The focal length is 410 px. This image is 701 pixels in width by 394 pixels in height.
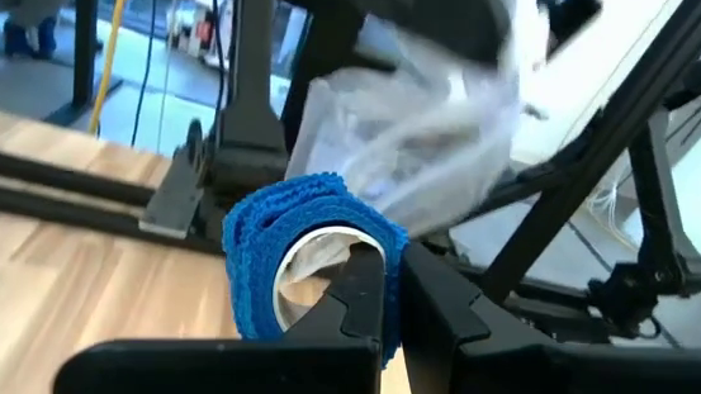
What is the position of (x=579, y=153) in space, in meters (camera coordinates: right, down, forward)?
(0.243, -0.046, 0.437)

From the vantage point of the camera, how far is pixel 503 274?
0.530 m

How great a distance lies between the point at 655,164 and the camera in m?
0.580

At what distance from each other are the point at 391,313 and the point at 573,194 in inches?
17.17

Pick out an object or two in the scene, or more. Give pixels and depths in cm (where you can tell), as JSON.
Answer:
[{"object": "filmy crumple", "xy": [420, 124], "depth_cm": 12.8}, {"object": "crinkled blue roll", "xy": [301, 256]}]

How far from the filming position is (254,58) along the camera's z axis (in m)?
0.457

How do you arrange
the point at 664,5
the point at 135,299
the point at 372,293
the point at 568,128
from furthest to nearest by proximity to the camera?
the point at 568,128 > the point at 664,5 > the point at 135,299 > the point at 372,293

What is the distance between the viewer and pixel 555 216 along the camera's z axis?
1.556 feet

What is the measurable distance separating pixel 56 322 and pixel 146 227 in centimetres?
12.7

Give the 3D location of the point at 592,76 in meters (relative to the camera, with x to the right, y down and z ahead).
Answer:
(1.606, -0.800, 2.726)

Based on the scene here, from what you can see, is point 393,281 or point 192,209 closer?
point 393,281

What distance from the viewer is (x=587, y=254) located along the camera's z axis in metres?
2.469

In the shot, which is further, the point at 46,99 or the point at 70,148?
the point at 46,99

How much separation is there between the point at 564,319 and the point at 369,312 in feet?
2.051

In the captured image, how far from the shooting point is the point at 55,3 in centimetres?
181.2

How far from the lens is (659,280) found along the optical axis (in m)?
0.567

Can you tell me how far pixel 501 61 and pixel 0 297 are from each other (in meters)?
0.421

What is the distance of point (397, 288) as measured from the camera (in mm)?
91
